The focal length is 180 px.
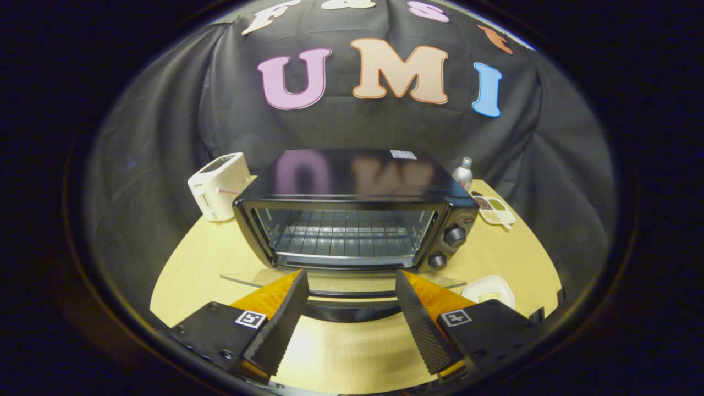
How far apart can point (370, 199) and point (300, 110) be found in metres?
0.570

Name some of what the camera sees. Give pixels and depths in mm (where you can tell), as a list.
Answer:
- white pop-up toaster [219, 186]
- white plate [488, 289]: 264 mm
- wire rack [346, 234]
- small bottle [463, 171]: 414 mm
- black toaster oven [352, 181]: 243 mm
- round wooden table [198, 258]

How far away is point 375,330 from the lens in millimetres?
228

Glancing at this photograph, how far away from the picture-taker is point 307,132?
0.618 m

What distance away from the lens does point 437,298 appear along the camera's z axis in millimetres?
88

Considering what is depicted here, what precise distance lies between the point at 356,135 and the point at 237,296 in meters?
0.673

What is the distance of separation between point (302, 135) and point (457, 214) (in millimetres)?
626

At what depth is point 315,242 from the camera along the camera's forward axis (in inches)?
13.41

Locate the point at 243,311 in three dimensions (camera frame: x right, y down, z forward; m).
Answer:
(-0.058, 0.063, 0.062)

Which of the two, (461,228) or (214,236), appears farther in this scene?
(214,236)

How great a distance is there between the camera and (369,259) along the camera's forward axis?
310 mm

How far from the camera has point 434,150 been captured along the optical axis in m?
0.651

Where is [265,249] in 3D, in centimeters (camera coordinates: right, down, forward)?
(-15.1, 8.6, 26.6)

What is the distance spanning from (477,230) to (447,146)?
0.416m

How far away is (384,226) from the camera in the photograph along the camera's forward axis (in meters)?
0.378

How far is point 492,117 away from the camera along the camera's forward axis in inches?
19.95

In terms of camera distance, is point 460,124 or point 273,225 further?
point 460,124

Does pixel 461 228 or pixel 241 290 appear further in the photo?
pixel 241 290
